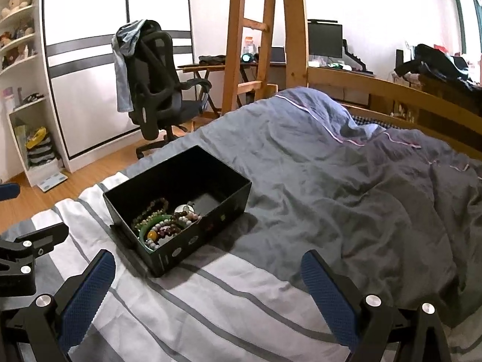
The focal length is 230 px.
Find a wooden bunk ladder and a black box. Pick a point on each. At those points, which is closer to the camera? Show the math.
Wooden bunk ladder: at (238, 24), depth ≈ 62.2 cm
Black box: at (193, 176), depth ≈ 39.1 cm
Depths: 39.1 < 62.2
Answer: black box
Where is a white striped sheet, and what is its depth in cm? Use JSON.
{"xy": [284, 299], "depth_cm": 23.1}
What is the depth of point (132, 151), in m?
2.05
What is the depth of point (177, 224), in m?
0.33
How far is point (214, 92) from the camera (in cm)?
250.7
